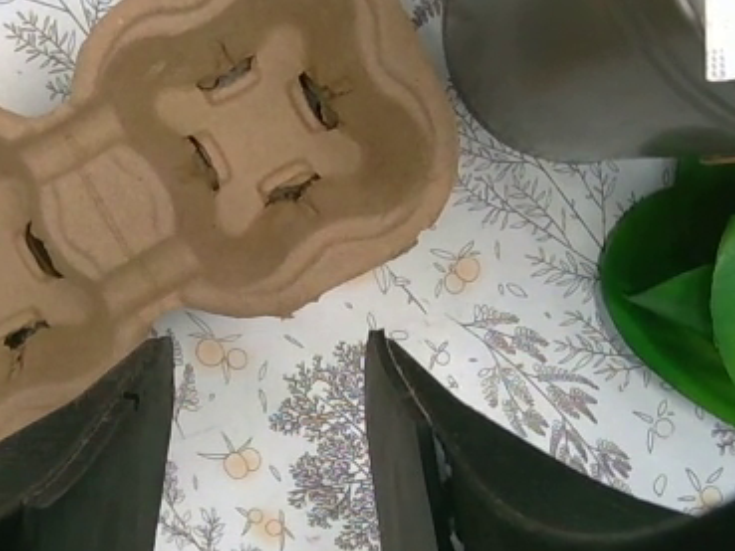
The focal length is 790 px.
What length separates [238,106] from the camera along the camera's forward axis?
0.882 ft

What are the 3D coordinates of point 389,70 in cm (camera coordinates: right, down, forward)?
(0.6, -6.2, 23.6)

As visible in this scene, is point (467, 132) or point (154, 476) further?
point (467, 132)

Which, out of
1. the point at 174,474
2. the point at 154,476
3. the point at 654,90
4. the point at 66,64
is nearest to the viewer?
the point at 154,476

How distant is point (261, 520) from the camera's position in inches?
12.50

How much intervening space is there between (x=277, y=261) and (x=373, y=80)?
63 mm

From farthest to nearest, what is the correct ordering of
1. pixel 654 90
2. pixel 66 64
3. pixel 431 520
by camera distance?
pixel 66 64 → pixel 654 90 → pixel 431 520

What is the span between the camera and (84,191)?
0.730 ft

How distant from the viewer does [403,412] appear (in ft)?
0.356

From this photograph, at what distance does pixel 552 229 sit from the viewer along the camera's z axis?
0.320m

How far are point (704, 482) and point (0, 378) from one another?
0.281 meters

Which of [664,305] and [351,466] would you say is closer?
[664,305]

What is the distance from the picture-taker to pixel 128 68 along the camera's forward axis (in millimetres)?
229

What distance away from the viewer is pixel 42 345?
0.833 ft

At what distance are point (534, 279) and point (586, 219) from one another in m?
0.031

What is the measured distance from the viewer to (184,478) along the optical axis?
31.1 cm

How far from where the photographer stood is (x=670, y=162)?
0.324m

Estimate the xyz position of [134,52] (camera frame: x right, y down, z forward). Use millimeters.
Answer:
(-70, -67, 226)

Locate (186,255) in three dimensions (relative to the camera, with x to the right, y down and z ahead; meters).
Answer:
(-0.056, -0.006, 0.239)

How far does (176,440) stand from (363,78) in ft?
0.531

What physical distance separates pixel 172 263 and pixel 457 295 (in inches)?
4.95

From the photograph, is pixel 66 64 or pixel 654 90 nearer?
pixel 654 90

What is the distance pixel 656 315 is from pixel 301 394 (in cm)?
13.7
